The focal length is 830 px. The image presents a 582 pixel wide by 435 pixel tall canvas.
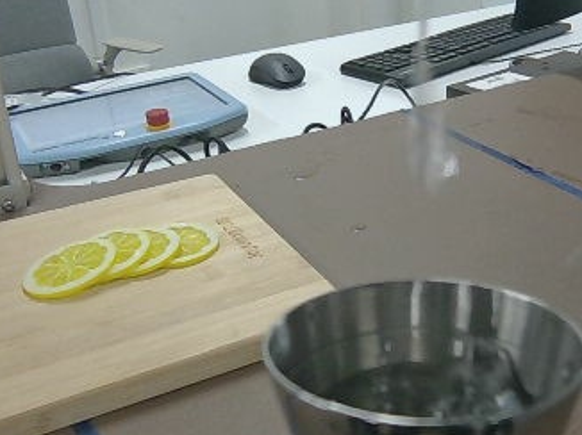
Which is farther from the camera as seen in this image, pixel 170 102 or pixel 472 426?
pixel 170 102

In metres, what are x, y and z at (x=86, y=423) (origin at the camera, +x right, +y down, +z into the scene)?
(-0.103, 0.104, 0.433)

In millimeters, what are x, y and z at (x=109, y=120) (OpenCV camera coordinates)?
(-235, -127, 1103)

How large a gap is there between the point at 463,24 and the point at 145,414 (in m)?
1.27

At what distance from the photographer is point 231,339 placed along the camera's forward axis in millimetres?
460

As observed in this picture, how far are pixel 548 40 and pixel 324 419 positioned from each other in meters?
1.41

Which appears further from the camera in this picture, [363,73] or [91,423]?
[363,73]

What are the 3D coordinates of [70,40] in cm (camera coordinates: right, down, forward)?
(-56.3, -45.7, 217.3)

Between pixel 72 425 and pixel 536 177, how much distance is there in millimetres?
411

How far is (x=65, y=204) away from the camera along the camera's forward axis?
2.177 ft

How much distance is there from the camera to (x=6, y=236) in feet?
1.96

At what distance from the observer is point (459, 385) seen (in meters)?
0.15

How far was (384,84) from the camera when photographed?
49.45 inches

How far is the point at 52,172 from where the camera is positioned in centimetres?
101.2

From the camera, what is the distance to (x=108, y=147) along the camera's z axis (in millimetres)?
1021

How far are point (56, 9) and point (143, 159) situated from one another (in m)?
1.25

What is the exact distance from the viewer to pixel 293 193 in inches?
26.44

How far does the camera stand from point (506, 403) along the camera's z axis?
5.53 inches

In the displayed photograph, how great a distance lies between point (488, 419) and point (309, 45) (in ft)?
4.73

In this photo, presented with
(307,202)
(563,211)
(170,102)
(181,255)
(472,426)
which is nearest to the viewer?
(472,426)

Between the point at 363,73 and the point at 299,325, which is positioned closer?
the point at 299,325

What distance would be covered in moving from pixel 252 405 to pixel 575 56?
828mm

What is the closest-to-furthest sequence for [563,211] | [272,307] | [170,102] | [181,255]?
[272,307] < [181,255] < [563,211] < [170,102]
